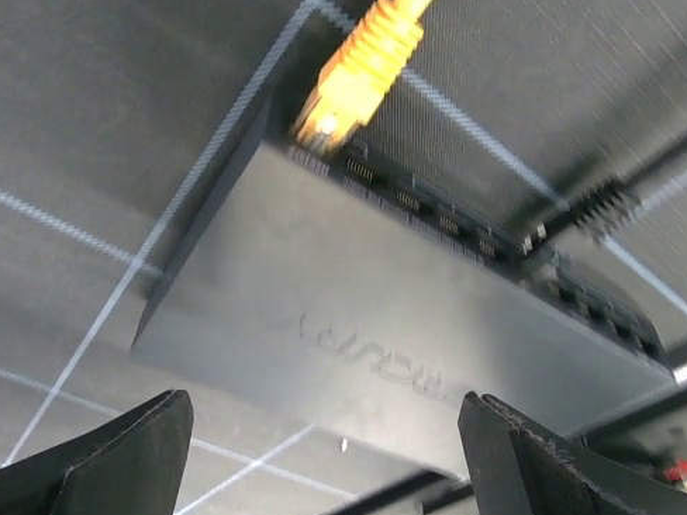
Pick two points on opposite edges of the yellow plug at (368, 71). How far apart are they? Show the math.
True size ≈ 1.3 cm
Opposite edges: (338, 51), (390, 85)
Size in the image = √((390 - 338)² + (85 - 51)²) = 62 px
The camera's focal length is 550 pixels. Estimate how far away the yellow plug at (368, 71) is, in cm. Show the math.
Distance = focal length · true size / size in the image = 550 · 1.3 / 62 = 11.5 cm
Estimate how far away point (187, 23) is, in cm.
12.5
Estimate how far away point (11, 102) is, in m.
0.14
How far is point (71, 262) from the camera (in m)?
0.19
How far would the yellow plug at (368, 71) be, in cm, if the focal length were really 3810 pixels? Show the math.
Distance = focal length · true size / size in the image = 3810 · 1.3 / 62 = 79.9 cm
